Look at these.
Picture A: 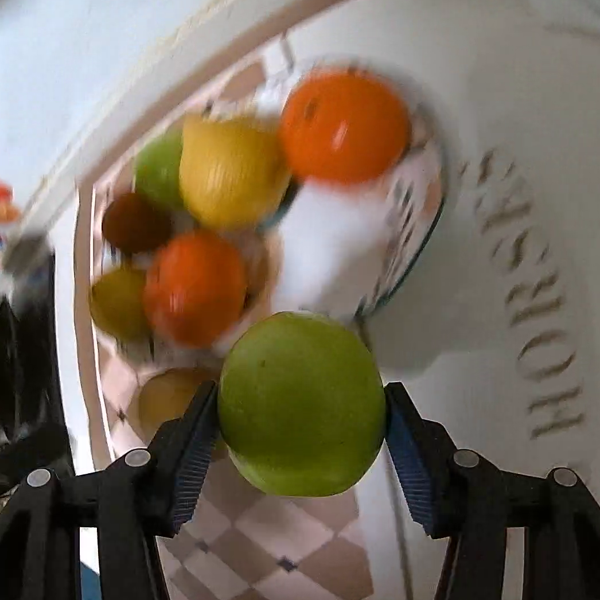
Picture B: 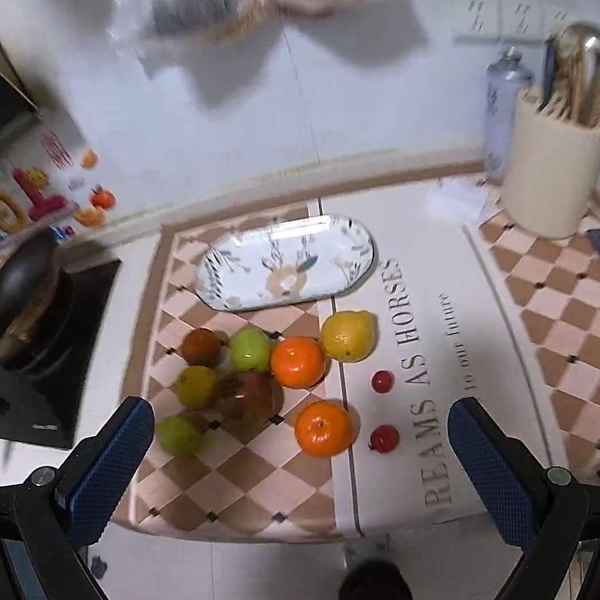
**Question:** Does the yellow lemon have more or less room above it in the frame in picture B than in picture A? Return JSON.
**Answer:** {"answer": "more"}

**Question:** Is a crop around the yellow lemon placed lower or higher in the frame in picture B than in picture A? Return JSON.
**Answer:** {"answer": "lower"}

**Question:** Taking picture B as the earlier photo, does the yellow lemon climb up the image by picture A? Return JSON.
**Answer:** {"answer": "yes"}

